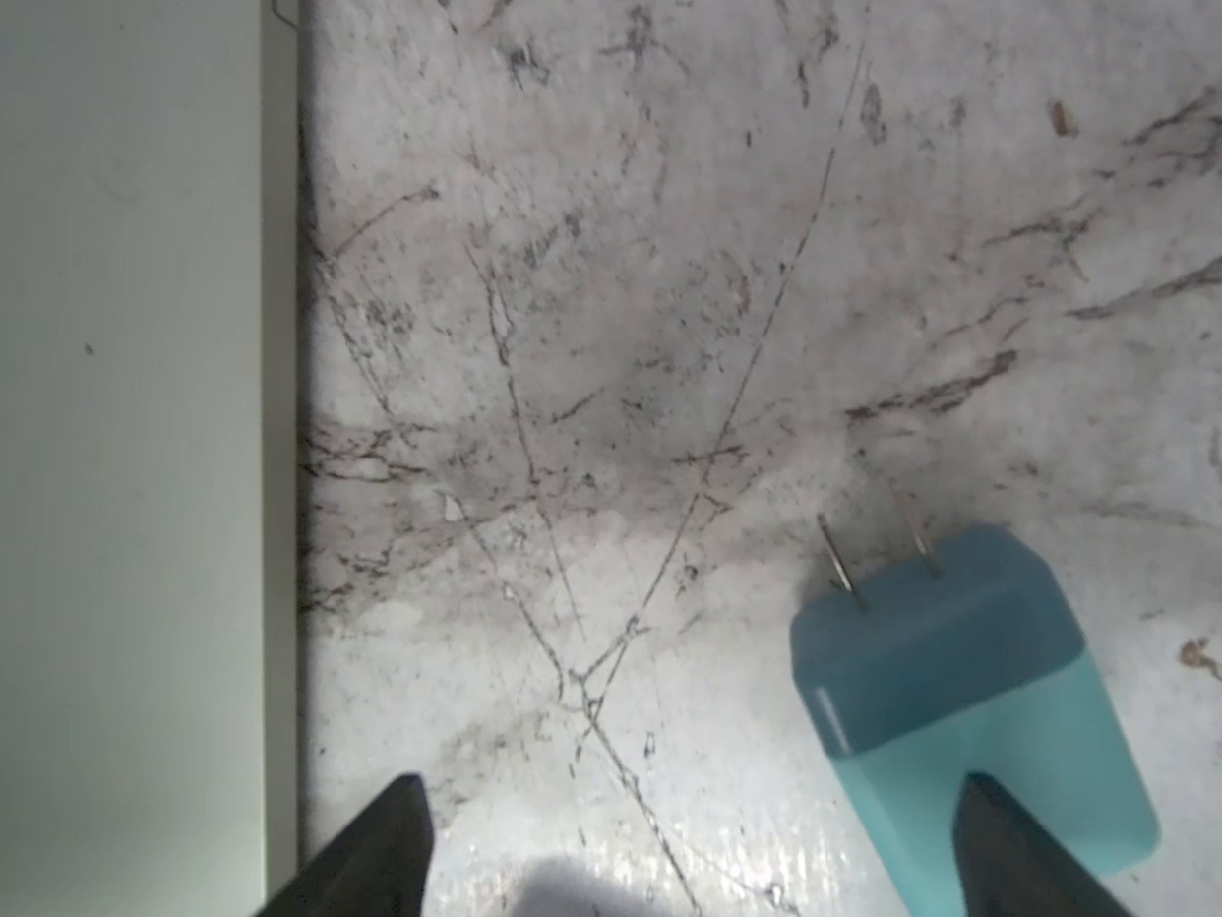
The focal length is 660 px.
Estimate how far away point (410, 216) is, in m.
0.12
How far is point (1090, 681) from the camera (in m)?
0.09
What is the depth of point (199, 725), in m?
0.13
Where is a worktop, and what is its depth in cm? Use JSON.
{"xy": [1102, 230], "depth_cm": 11.1}
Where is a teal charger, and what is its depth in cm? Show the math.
Pixel: (969, 701)
Edges: (837, 777), (1097, 669)
Size in pixels = √((1097 − 837)² + (777 − 669)²) = 282 px
Actual size ≈ 3.8 cm
Depth = focal length × actual size ÷ size in pixels = 660 × 3.8 ÷ 282 = 8.9 cm
